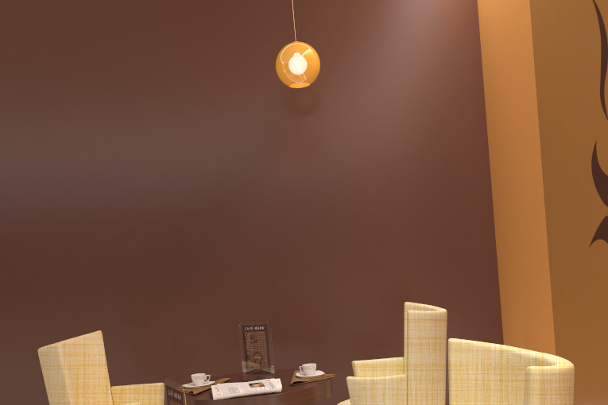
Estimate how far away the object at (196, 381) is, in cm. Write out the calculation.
Endpoints: (183, 387), (213, 381)
Actual size ≈ 17.3 cm
Apparent size = √((213 - 183)² + (387 - 381)²) = 31 px
Focal length ≈ 700 px
Depth = focal length · actual size / apparent size = 700 · 17.3 / 31 = 390.6 cm
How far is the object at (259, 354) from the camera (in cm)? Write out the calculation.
Endpoints: (253, 322), (259, 378)
Actual size ≈ 31.3 cm
Apparent size = √((259 - 253)² + (378 - 322)²) = 56 px
Depth = focal length · actual size / apparent size = 700 · 31.3 / 56 = 391.2 cm
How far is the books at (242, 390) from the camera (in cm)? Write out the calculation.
Endpoints: (211, 392), (281, 384)
Actual size ≈ 36.4 cm
Apparent size = √((281 - 211)² + (392 - 384)²) = 70 px
Depth = focal length · actual size / apparent size = 700 · 36.4 / 70 = 364.0 cm
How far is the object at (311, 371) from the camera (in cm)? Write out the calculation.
Endpoints: (295, 375), (321, 370)
Actual size ≈ 15.0 cm
Apparent size = √((321 - 295)² + (375 - 370)²) = 26 px
Depth = focal length · actual size / apparent size = 700 · 15.0 / 26 = 403.8 cm
